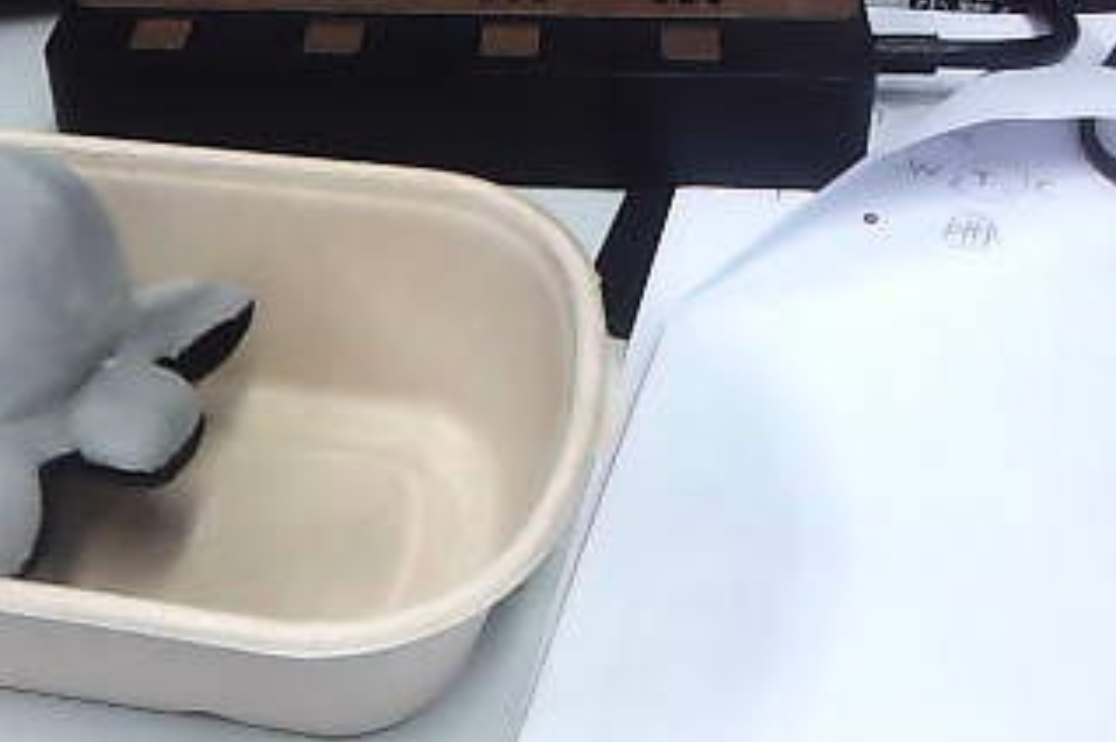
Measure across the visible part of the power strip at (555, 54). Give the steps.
Physical span ≈ 19.2 cm
Endpoints: (47, 54), (869, 54)
Span in pixels = 869 - 47 = 822 px
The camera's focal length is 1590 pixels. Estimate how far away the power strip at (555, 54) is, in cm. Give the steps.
Depth = focal length · physical span / span in pixels = 1590 · 19.2 / 822 = 37.1 cm
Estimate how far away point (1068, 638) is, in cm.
27.3
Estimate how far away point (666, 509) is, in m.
0.30
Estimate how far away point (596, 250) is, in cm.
36.2
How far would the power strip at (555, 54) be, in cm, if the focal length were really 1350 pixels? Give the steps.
Depth = focal length · physical span / span in pixels = 1350 · 19.2 / 822 = 31.5 cm
